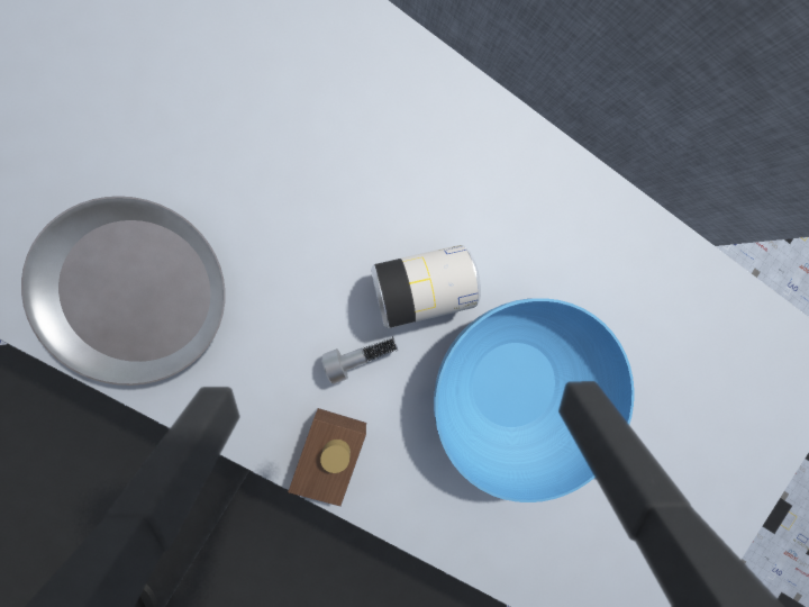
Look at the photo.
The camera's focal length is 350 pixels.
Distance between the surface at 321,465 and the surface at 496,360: 0.25 metres
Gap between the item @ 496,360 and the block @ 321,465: 0.08 metres
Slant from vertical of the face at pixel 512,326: 60 deg
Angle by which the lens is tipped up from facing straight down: 7 deg
